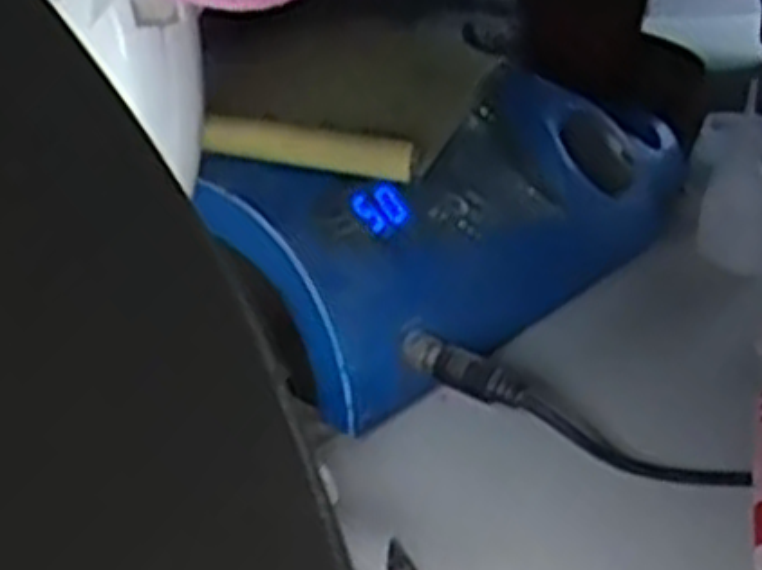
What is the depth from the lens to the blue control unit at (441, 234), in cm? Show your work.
Opposite edges: (303, 359), (675, 134)
Real size parallel to the image plane ~ 18.5 cm
Size in pixels = sqrt((675 - 303)**2 + (359 - 134)**2) = 435 px
Focal length ~ 1280 px
Distance = focal length * real size / size in pixels = 1280 * 18.5 / 435 = 54.4 cm
